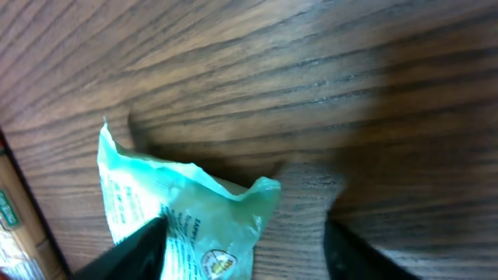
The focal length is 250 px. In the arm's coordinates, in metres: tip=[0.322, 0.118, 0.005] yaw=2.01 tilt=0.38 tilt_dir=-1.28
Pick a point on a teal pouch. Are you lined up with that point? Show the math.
Teal pouch: pixel (219, 212)
Spot straight below the gripper: (246, 231)
Offset right in the picture ≈ -0.006 m
Offset up in the picture ≈ 0.013 m
Picture right, in the arm's axes = (cos(yaw), sin(yaw)) = (cos(2.01), sin(2.01)) = (-0.425, 0.905)
Picture up, in the arm's axes = (-sin(yaw), cos(yaw)) = (-0.905, -0.425)
Move = offset right · picture right + offset up · picture up = -0.006 · (-0.425, 0.905) + 0.013 · (-0.905, -0.425) = (-0.009, -0.011) m
New position = tip + move = (0.322, 0.118) + (-0.009, -0.011) = (0.313, 0.107) m
Distance to move = √((-0.009)² + (-0.011)²) = 0.014 m
Lined up (within 0.02 m)? 0.014 < 0.02, so yes
